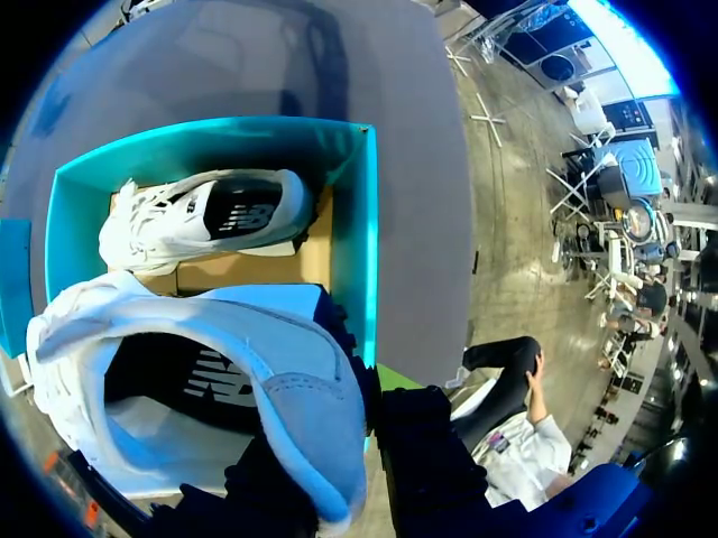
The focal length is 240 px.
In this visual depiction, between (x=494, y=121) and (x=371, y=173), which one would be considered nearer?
(x=371, y=173)

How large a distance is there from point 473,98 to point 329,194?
72.28 inches

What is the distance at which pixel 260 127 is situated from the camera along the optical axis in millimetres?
149

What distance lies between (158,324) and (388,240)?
294mm

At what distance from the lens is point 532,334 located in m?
1.62

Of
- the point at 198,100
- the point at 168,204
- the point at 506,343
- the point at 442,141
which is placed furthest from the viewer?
the point at 506,343

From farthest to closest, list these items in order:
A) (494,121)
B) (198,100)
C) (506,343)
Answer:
(494,121), (506,343), (198,100)

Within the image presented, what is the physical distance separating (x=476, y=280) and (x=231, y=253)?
1418 millimetres

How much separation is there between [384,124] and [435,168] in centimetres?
10.7

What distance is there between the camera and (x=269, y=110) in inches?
10.30

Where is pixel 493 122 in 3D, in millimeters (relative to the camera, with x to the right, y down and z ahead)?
(1046, -1170, 1321)

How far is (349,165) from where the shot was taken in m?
0.21

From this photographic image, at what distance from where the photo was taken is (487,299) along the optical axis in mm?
1399

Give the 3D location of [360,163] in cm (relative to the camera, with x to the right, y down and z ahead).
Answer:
(0.3, -9.2, 18.0)

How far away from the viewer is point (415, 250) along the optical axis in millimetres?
340

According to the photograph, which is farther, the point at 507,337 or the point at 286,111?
the point at 507,337

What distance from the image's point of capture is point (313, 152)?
204 mm

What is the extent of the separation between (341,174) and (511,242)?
1.63 m

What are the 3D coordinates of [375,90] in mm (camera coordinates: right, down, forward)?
(30, -301, 300)

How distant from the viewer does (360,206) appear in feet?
0.61

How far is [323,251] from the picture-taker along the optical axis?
298mm

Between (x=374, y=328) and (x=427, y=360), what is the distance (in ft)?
0.78

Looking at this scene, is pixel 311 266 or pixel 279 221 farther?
pixel 311 266
